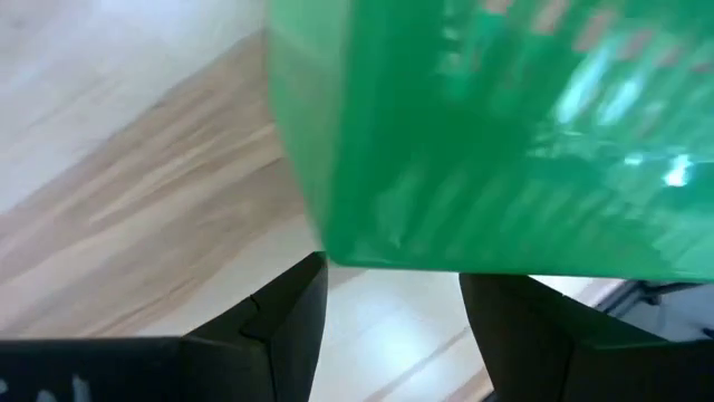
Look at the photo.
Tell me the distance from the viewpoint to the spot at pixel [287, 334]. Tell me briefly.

Somewhere near 2.6 inches.

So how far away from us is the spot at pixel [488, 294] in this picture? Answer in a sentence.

I'd estimate 3.4 inches.

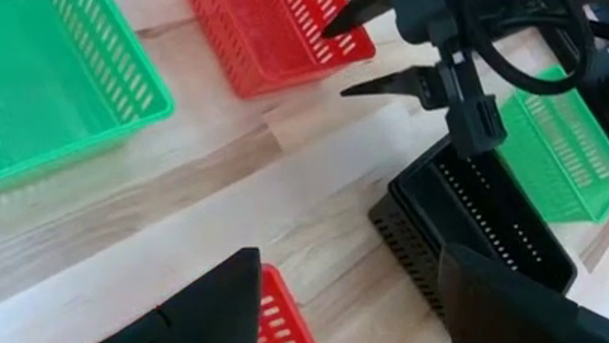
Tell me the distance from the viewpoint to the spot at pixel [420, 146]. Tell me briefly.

Somewhere near 18.2 inches.

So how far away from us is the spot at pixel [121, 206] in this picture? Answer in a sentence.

I'd estimate 11.9 inches.

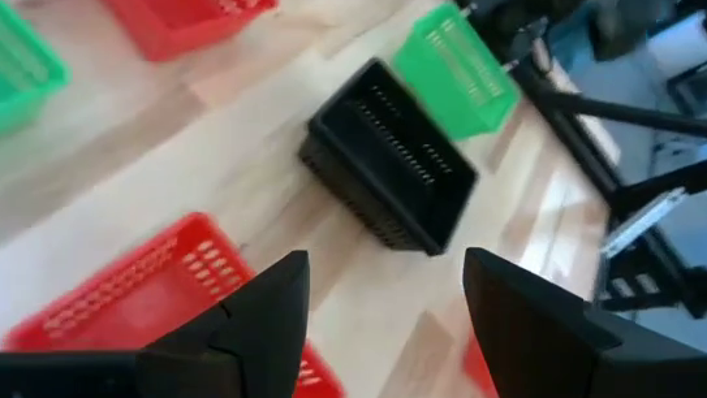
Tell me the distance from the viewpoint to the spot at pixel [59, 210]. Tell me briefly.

Somewhere near 10.2 inches.

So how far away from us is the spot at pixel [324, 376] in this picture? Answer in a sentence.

I'd estimate 10.1 inches.

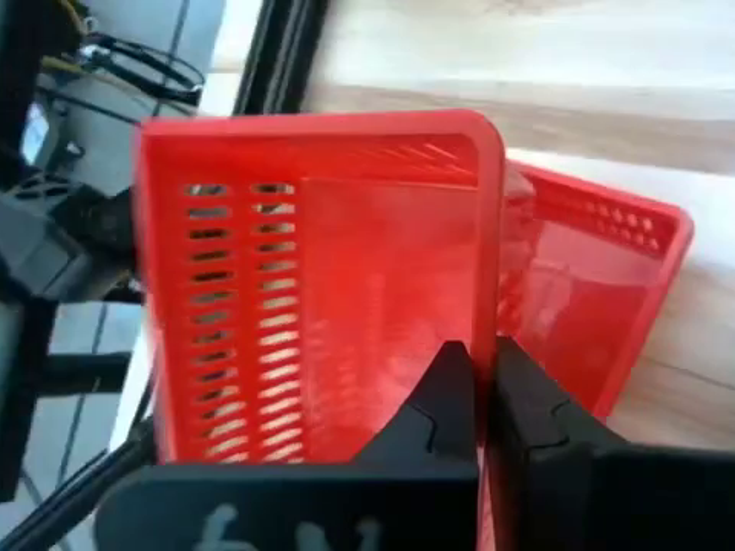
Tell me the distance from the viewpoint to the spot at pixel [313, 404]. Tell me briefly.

Somewhere near 7.3 inches.

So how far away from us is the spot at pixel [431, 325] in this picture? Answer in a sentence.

I'd estimate 6.3 inches.

